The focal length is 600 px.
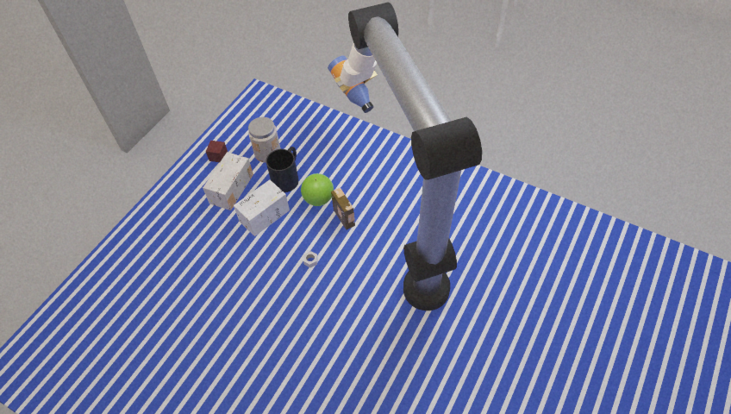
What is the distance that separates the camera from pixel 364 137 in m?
1.684

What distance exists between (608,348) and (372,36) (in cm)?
84.2

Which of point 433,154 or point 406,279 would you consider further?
point 406,279

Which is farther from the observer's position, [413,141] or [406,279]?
[406,279]

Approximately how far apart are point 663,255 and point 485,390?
563 millimetres

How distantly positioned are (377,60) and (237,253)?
602 millimetres

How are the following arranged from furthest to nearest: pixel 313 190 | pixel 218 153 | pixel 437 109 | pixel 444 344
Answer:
pixel 218 153 → pixel 313 190 → pixel 444 344 → pixel 437 109

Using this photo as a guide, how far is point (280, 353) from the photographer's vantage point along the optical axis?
4.334ft

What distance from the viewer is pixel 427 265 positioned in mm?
1233

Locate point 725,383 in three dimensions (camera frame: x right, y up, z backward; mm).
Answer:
(756, -370, -1251)

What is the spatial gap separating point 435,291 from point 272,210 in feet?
1.489

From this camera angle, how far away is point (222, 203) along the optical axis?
153.4 centimetres

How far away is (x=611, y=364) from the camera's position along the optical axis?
128.2 cm

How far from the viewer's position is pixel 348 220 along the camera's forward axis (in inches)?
58.09

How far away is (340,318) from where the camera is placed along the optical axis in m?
1.364

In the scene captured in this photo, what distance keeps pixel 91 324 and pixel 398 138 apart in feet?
2.998

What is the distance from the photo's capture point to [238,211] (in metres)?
1.473

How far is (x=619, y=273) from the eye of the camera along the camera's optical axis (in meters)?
1.408

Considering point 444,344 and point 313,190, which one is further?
point 313,190

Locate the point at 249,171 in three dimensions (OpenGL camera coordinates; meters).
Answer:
(-0.309, 0.095, -1.589)

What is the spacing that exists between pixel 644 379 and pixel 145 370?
107.5 centimetres

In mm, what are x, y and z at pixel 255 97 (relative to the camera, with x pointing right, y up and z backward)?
(-331, 331, -1793)

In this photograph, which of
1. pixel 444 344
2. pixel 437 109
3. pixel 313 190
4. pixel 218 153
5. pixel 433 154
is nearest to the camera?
pixel 433 154
